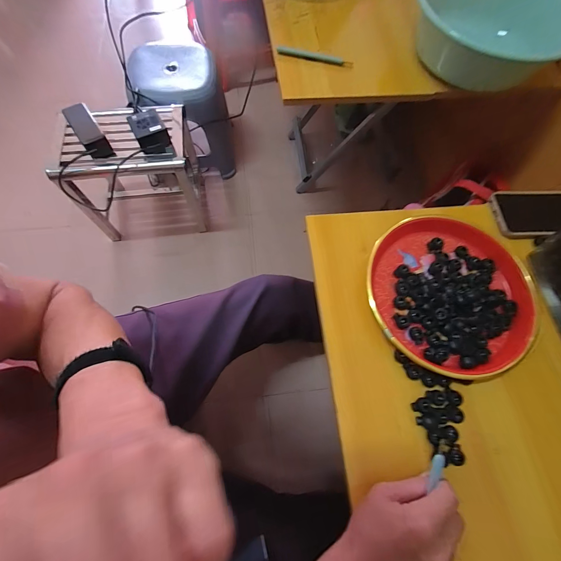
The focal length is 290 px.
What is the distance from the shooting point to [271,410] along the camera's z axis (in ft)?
2.565

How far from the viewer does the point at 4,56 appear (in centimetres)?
144.7

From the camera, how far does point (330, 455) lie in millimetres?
718

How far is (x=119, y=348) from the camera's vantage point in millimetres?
239

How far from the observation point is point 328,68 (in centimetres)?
55.6

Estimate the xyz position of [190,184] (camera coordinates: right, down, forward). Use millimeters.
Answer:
(-319, -343, 1021)

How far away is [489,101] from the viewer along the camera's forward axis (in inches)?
29.30

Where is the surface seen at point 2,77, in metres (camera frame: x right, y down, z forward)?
(-1.390, -1.014, 1.437)

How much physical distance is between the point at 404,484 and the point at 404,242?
11.75 inches

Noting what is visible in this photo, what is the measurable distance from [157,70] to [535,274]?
3.285 ft

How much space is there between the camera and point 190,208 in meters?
0.989

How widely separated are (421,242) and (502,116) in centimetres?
60.8

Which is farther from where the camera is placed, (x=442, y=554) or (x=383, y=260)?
(x=383, y=260)

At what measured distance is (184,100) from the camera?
78.9 centimetres

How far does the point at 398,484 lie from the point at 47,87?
2231 millimetres

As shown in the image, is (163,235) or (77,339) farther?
(163,235)

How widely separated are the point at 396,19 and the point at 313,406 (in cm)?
95.2

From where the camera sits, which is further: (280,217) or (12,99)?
(12,99)

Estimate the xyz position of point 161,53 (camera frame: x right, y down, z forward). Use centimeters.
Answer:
(-33.9, -64.8, 81.8)

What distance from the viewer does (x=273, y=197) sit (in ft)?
3.351

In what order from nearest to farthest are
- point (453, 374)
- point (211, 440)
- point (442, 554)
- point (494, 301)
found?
point (442, 554) → point (453, 374) → point (494, 301) → point (211, 440)

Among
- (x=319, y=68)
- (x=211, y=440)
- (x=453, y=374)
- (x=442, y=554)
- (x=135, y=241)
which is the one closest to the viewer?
(x=442, y=554)

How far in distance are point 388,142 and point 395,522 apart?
992 mm
